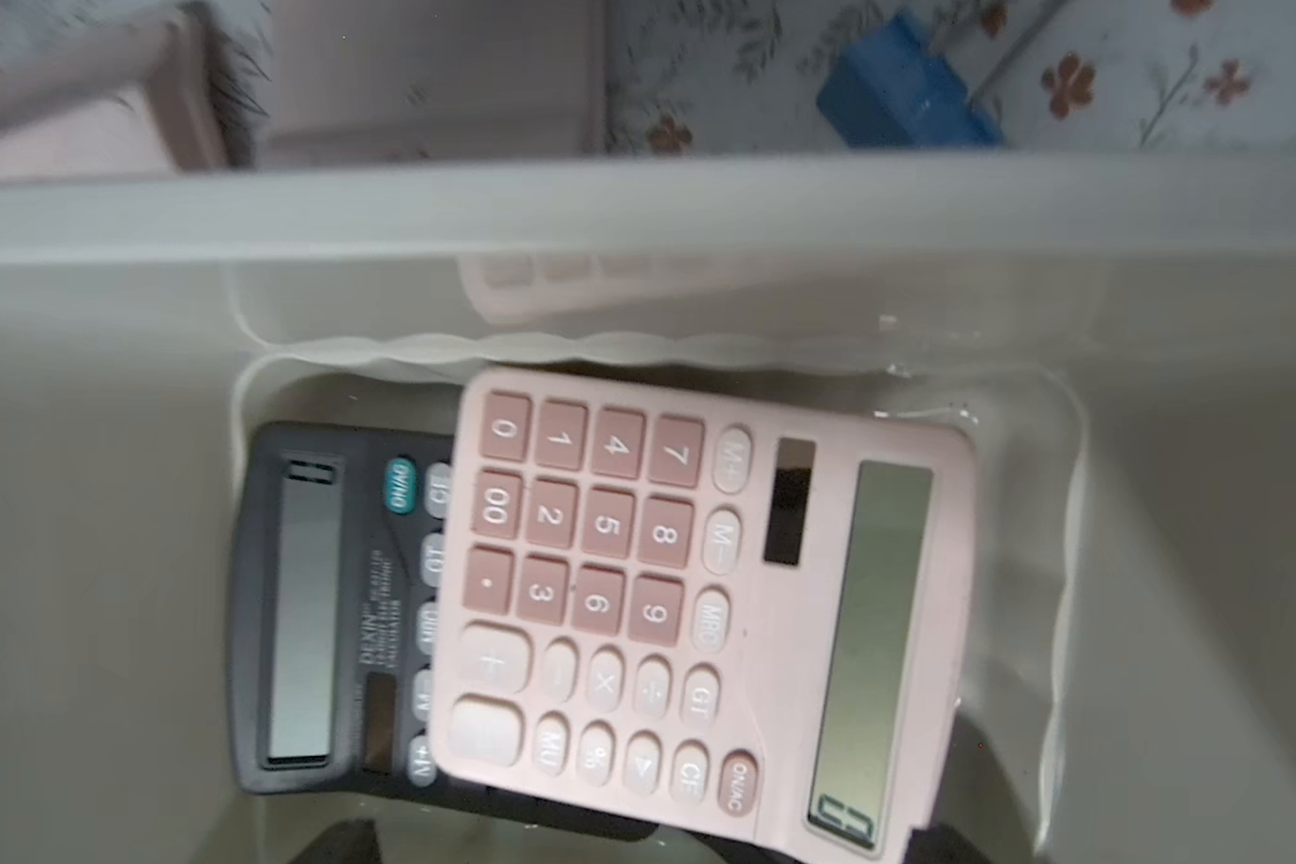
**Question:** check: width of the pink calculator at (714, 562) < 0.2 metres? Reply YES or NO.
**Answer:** YES.

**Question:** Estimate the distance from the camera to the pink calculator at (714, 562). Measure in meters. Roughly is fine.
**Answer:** 0.17 metres.

